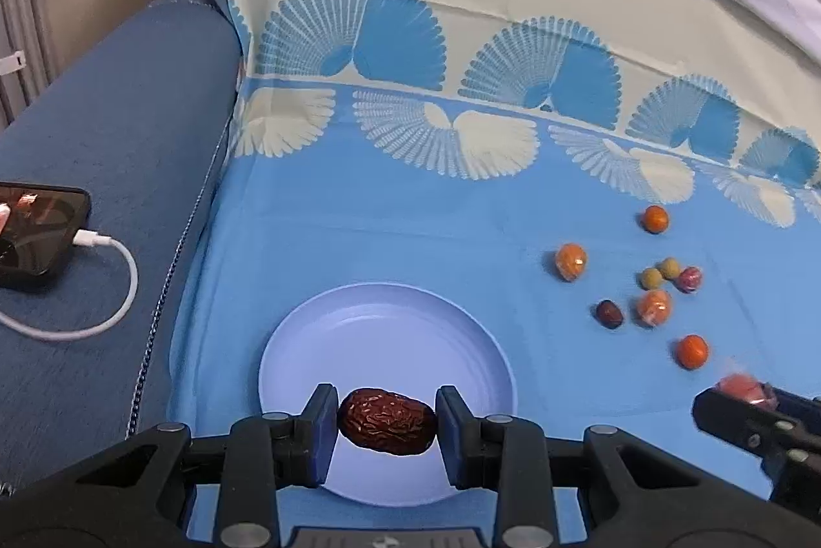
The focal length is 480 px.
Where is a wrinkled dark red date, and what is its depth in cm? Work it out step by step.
Position in the image: (384, 421)
Endpoints: (379, 451), (395, 394)
Span in the image = √((395 - 379)² + (451 - 394)²) = 59 px
Actual span ≈ 1.7 cm
Depth = focal length × actual span / span in the image = 480 × 1.7 / 59 = 13.8 cm
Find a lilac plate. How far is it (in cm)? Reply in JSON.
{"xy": [391, 337], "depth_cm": 41.7}
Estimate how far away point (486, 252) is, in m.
0.52
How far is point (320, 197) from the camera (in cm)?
54.2
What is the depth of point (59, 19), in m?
0.70
